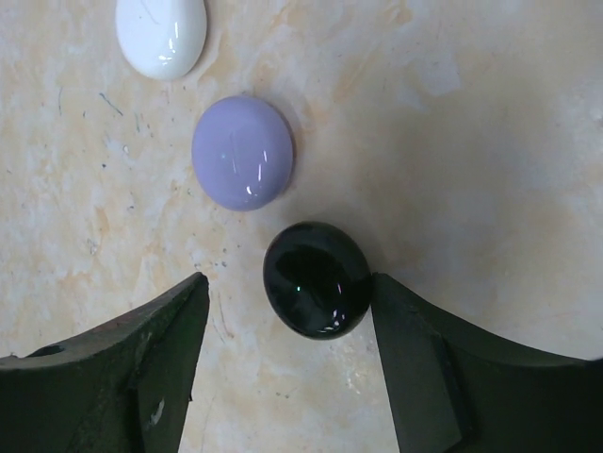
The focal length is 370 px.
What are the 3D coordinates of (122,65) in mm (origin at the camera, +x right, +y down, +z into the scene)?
(-101, -92, 206)

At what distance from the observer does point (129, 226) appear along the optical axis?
9.07 inches

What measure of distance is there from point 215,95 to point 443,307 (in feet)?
0.456

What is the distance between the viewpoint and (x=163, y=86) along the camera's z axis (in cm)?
19.3

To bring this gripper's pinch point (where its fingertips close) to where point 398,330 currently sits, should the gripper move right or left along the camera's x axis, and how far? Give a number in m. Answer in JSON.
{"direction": "right", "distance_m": 0.033}

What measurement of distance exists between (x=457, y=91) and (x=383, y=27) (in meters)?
0.036

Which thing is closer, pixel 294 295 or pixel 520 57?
pixel 520 57

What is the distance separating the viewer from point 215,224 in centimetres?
19.3

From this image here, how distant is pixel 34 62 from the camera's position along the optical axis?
0.822 feet

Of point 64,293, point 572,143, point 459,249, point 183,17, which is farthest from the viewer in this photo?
point 64,293

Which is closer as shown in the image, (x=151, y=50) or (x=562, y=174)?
(x=562, y=174)

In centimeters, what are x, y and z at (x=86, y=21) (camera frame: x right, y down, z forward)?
(-12.7, -12.3, 21.5)

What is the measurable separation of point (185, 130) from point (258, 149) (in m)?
0.065

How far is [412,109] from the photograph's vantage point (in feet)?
0.437

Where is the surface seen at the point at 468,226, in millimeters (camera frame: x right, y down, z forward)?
(60, -1, 131)

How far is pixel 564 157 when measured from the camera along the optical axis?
11.3cm

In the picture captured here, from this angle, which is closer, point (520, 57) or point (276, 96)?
point (520, 57)

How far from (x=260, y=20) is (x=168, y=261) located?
0.139 metres

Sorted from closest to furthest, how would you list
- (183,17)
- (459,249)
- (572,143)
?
(572,143) → (459,249) → (183,17)

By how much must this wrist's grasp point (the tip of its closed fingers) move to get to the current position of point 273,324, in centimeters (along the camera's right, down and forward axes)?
(-1.0, 2.7, 3.7)

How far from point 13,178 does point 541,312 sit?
14.43 inches

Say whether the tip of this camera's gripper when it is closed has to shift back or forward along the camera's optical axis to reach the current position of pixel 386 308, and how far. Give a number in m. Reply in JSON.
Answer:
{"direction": "back", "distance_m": 0.025}

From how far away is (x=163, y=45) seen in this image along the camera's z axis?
16.5 centimetres

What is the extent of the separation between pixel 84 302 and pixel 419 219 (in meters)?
0.257

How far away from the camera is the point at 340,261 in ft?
0.449

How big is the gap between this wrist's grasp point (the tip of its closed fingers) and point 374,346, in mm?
48

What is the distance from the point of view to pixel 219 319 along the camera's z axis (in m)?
0.205
